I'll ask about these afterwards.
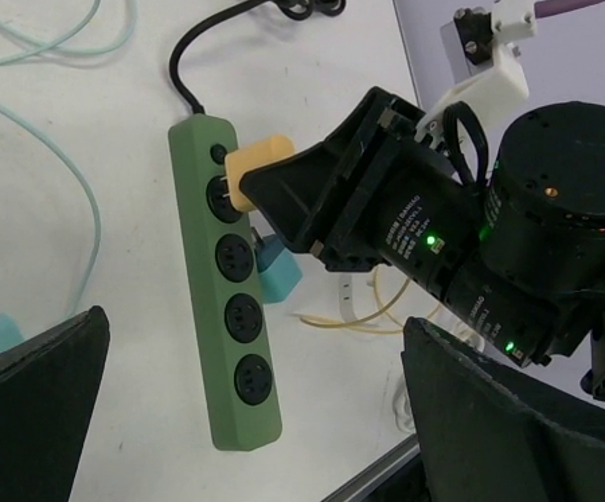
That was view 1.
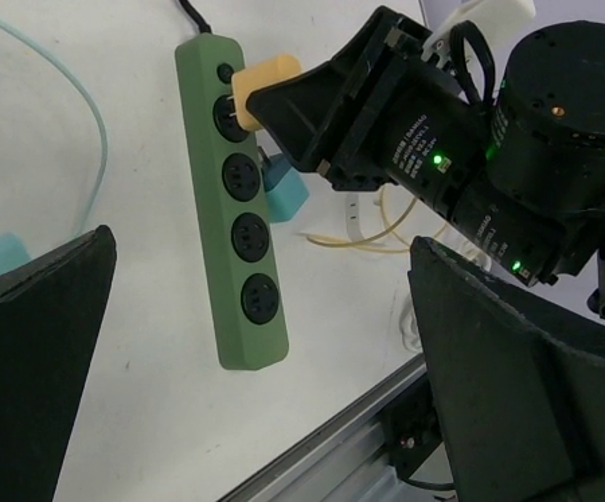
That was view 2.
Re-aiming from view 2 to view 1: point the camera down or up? up
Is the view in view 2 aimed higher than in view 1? no
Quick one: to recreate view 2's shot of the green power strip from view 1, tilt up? no
